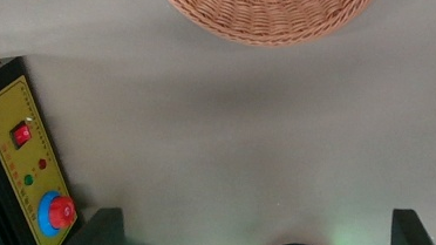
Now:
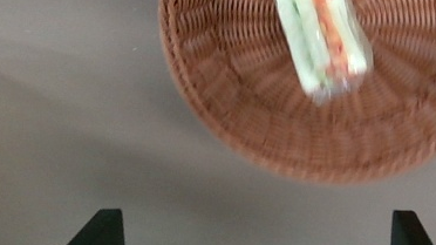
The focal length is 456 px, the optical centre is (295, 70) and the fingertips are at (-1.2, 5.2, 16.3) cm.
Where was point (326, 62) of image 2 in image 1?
out of view
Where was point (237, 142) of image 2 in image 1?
[234, 32]
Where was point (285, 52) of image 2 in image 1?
out of view
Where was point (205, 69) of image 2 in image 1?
out of view
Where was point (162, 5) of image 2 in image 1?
out of view
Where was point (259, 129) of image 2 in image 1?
[248, 19]
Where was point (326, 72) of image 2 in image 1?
out of view
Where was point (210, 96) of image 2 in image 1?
[202, 7]
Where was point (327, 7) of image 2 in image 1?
out of view
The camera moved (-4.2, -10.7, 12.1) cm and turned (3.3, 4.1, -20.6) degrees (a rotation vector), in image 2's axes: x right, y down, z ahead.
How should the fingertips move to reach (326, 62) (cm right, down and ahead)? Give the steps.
Match in image 1: out of view, so can't triangulate
Depth by eye ≈ 30.4 cm
Right of the camera = (x − centre x) × depth ÷ focal length = (326 − 295) × 30.4 ÷ 456 = 2.1 cm
Down from the camera = (y − centre y) × depth ÷ focal length = (62 − 70) × 30.4 ÷ 456 = -0.5 cm
Offset = (right, down, depth) − fingertips = (2.1, -0.5, 30.4) − (-1.2, 5.2, 16.3) = (3.3, -5.7, 14.1) cm
Between the fingers? no
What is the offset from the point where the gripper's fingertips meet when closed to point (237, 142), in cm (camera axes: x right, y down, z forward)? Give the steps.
Match in image 1: (234, 32)
Lens distortion: small
With the camera's turn undone = (234, 32) rotated by (-3.3, -4.1, 20.6) degrees = (214, 33)
Shift in y = 33 − 142 = -109 px
Pixels from centre = 33 − 70 = -37 px
Depth = (focal length × move down − pixels from centre × move ahead) ÷ shift = (456 × (-10.7) − (-37) × 12.1) ÷ (-109) = (-4879.2 − (-447.7)) ÷ (-109) = -4431.5 ÷ (-109) = 40.7 cm
Right of the camera = (x − centre x) × depth ÷ focal length = (237 − 295) × 40.7 ÷ 456 = -5.2 cm
Down from the camera = (y − centre y) × depth ÷ focal length = (142 − 70) × 40.7 ÷ 456 = 6.4 cm
Offset = (right, down, depth) − fingertips = (-5.2, 6.4, 40.7) − (-1.2, 5.2, 16.3) = (-4.0, 1.2, 24.4) cm
Between the fingers? no
